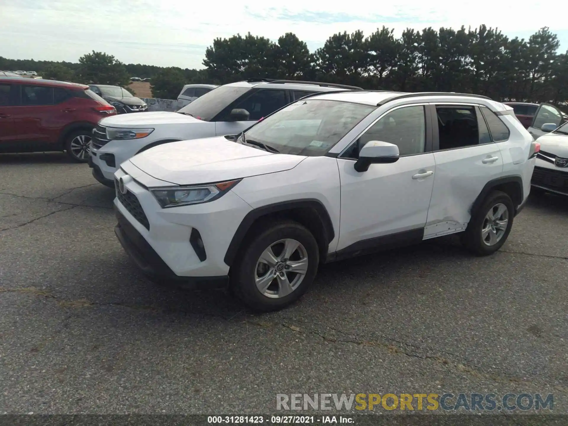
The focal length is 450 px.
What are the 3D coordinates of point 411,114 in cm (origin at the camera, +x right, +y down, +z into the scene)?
(119, -92, 423)

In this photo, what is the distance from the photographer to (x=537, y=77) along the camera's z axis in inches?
1590

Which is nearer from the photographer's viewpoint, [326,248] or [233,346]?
[233,346]

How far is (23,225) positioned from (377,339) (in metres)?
4.24

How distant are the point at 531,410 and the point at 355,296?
1.58 m

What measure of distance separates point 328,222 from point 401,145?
43.5 inches

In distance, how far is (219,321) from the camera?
11.1ft

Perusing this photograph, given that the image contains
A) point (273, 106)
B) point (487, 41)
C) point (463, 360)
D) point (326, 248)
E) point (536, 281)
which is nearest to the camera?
point (463, 360)

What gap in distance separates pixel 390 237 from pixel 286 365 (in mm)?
1659

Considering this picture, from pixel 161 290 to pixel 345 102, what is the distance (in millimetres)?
2421

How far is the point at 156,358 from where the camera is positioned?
289 cm

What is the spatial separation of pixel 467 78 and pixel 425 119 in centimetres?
3874

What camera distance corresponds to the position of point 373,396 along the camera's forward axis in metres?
2.69

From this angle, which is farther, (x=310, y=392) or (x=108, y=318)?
(x=108, y=318)

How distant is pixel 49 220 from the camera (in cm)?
542

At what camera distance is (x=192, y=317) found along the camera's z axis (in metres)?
3.42

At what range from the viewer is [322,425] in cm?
245

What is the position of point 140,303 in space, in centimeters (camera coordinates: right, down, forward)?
(-114, 72, 356)

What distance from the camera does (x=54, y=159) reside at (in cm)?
966

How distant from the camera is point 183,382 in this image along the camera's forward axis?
269cm

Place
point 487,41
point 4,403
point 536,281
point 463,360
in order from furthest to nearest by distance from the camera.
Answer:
1. point 487,41
2. point 536,281
3. point 463,360
4. point 4,403

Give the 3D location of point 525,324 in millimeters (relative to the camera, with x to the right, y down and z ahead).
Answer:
(1928, 888, 3592)

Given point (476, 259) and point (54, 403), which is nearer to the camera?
point (54, 403)
